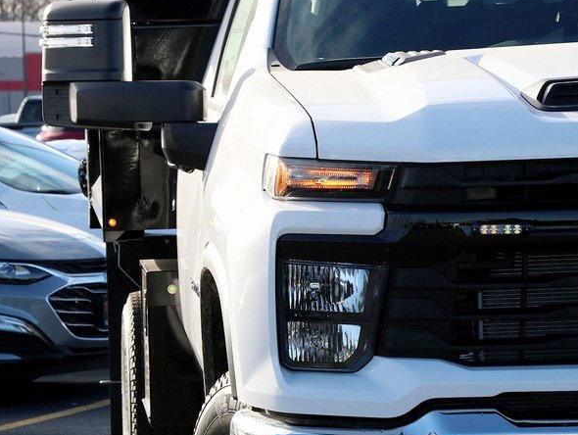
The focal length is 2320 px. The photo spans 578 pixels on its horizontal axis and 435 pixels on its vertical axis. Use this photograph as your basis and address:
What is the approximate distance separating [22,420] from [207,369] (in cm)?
643

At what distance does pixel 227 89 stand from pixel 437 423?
2557mm

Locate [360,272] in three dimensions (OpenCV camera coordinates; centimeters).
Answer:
(16, 12, 515)

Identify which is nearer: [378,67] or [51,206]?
[378,67]

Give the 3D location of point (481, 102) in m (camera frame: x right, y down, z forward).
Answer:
(0.43, -0.26, 5.20)

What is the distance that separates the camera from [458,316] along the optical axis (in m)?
5.11

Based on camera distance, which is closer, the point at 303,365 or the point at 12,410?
the point at 303,365

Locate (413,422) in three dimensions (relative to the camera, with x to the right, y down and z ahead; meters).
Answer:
(0.27, 0.44, 5.02)

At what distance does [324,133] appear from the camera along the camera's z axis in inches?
206

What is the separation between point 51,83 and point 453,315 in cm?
209

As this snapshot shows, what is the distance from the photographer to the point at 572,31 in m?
6.84

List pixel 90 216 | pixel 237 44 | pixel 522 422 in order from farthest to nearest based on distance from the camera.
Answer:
pixel 90 216
pixel 237 44
pixel 522 422

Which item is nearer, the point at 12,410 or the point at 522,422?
the point at 522,422

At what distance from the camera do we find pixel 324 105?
545 cm

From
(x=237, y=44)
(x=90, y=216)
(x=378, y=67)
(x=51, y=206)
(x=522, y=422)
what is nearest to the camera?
(x=522, y=422)

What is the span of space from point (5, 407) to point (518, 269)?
8.92 metres

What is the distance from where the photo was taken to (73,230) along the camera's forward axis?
47.9ft

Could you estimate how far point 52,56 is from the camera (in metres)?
6.60

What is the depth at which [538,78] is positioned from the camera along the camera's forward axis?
17.6ft

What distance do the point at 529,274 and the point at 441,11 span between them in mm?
1941

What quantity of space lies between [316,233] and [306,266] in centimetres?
9

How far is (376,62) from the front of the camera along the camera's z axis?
6286mm

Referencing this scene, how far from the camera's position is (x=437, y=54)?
20.3 feet
